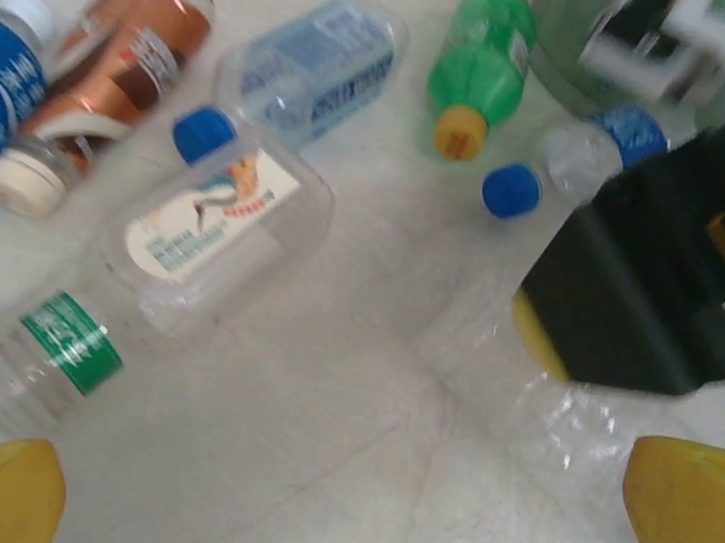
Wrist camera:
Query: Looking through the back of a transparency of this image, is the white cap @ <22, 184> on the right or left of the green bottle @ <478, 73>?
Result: Right.
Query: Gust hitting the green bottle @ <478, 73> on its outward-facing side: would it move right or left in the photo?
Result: Left.
